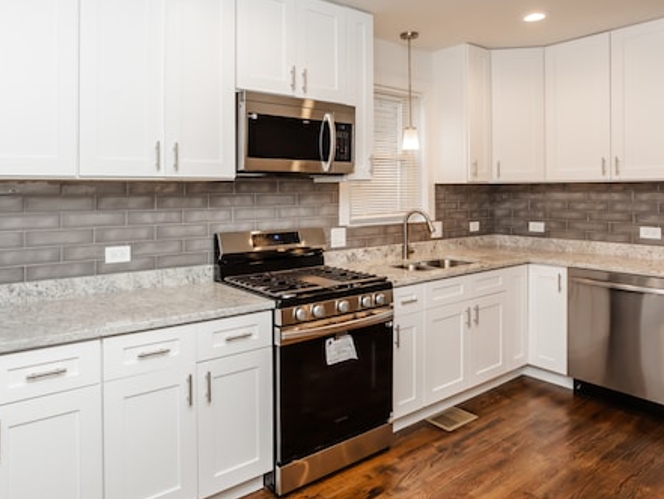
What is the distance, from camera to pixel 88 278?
94.9 inches

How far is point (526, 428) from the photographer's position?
3.26m

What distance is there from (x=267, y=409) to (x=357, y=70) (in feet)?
6.47

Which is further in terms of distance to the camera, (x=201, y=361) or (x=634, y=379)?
(x=634, y=379)

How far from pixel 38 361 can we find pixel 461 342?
2.56 m

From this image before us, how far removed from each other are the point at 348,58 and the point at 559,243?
2.53 meters

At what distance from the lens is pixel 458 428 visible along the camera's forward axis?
3.25 metres

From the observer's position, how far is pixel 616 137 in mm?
3725

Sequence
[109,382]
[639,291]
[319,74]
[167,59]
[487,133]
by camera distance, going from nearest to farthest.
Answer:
[109,382], [167,59], [319,74], [639,291], [487,133]

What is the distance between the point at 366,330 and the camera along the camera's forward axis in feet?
8.97

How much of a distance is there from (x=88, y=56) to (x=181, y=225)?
0.98m

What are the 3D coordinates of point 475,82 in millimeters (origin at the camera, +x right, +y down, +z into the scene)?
(1085, -1284, 3995)

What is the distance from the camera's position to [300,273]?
305 centimetres

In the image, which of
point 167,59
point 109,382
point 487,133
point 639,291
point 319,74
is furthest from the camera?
point 487,133

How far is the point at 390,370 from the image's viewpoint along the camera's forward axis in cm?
289

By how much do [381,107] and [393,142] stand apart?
0.29 m

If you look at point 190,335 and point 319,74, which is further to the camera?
point 319,74

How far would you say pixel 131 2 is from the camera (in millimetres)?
2176

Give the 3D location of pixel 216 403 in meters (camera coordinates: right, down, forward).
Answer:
(-0.51, 0.67, 2.24)

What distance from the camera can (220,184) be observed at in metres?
2.89

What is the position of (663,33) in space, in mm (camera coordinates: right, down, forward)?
(2109, -1386, 3437)

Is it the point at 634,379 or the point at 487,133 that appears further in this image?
the point at 487,133

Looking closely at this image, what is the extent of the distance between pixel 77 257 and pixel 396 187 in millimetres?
2445
